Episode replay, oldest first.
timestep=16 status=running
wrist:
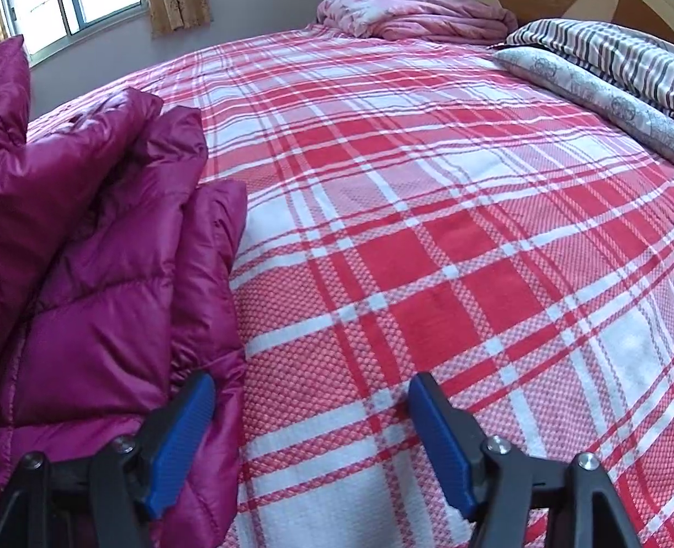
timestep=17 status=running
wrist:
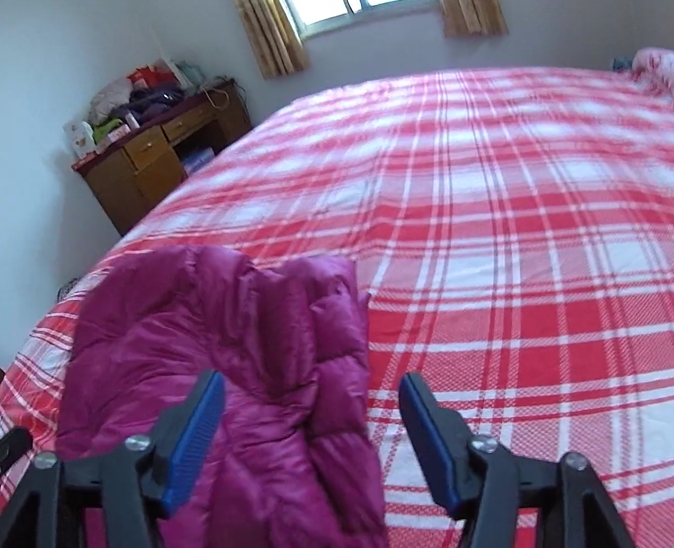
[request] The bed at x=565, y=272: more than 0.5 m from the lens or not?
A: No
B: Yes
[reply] A
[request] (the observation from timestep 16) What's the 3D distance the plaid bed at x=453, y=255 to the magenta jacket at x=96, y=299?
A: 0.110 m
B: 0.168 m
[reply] B
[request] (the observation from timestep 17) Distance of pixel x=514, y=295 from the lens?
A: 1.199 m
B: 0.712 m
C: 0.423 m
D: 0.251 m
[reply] D
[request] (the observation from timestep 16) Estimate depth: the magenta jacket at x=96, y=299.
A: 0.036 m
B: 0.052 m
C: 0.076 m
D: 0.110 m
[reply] D
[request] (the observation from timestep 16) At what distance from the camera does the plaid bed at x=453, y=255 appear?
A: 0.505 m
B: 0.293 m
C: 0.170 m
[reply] C
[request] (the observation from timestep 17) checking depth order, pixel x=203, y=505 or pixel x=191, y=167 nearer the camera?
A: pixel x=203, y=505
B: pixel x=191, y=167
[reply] A
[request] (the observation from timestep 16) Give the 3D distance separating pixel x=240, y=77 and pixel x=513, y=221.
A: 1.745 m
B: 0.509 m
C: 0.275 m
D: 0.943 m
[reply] B
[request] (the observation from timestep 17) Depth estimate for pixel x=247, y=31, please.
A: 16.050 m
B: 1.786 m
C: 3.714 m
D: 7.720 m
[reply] B
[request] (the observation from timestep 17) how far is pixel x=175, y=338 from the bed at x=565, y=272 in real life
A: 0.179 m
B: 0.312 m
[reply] B
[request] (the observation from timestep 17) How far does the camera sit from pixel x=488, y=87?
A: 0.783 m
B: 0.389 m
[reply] A
